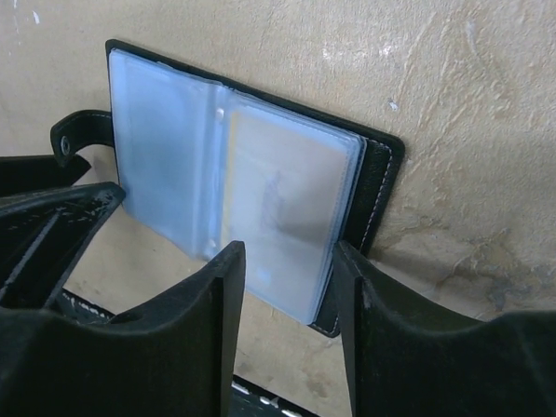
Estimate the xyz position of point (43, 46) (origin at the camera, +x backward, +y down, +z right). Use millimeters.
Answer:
(-230, -101, -145)

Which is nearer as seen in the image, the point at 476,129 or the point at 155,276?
the point at 476,129

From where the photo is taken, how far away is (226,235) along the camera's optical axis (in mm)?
185

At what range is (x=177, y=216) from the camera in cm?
20.0

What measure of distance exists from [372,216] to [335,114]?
0.041m

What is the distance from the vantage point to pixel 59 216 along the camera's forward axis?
190mm

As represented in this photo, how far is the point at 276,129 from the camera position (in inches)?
5.69

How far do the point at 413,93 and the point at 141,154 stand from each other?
142 millimetres

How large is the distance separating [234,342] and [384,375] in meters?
0.059

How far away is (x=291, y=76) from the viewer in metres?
0.139

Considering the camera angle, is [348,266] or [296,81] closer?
[348,266]

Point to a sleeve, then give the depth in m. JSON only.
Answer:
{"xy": [286, 195], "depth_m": 0.154}

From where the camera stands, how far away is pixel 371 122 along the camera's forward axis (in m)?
0.128

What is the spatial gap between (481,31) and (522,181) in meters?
0.045

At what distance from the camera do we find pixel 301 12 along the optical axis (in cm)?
12.8

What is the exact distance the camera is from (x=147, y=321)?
7.1cm

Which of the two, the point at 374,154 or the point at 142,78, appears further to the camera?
the point at 142,78

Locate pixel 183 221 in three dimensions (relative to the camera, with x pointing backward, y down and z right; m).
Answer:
(-0.199, 0.007, -0.050)
